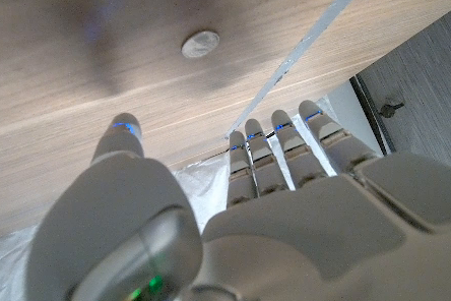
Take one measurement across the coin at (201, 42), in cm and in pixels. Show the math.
True span ≈ 2.4 cm
Opposite edges: (181, 53), (219, 34)
Apparent span = √((219 - 181)² + (53 - 34)²) = 42 px
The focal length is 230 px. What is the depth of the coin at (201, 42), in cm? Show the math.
Distance from the camera = focal length · true span / apparent span = 230 · 2.4 / 42 = 13.1 cm
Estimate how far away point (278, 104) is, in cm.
39.7
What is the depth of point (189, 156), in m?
0.569
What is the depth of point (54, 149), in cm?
20.4
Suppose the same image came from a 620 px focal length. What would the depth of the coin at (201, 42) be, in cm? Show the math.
Distance from the camera = focal length · true span / apparent span = 620 · 2.4 / 42 = 35.4 cm
